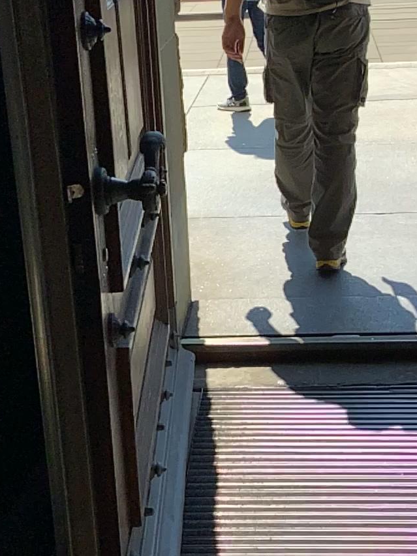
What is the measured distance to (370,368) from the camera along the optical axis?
10.3 feet

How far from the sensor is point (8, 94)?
5.14ft

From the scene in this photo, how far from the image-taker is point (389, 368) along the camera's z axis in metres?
3.14

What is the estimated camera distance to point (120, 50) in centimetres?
175

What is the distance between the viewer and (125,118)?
182 cm

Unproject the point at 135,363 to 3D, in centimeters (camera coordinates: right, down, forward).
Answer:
(-14, 16, 199)

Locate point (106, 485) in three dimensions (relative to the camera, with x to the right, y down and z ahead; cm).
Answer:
(-18, 37, 187)

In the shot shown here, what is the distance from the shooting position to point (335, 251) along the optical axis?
3.92 metres

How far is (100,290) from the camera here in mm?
1801

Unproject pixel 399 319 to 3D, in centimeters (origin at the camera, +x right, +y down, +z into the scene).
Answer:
(63, 14, 339)

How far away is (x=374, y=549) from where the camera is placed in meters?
2.32

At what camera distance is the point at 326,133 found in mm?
3893
